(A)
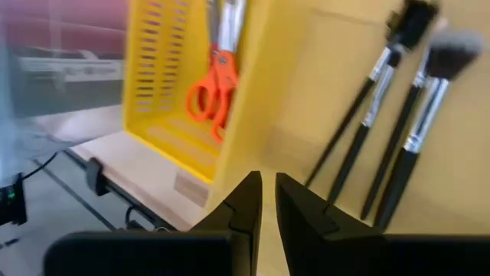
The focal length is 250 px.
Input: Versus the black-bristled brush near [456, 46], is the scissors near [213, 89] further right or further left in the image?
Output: Left
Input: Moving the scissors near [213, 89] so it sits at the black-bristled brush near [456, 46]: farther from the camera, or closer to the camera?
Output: Closer
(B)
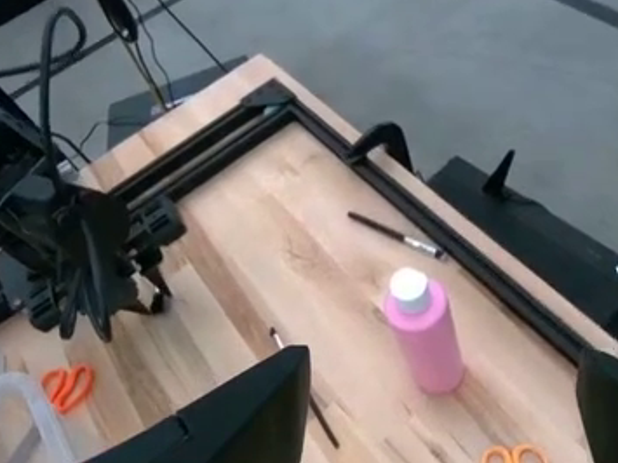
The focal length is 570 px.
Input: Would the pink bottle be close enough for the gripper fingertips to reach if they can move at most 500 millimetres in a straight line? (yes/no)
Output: Yes
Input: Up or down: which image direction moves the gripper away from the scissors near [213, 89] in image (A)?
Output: Down
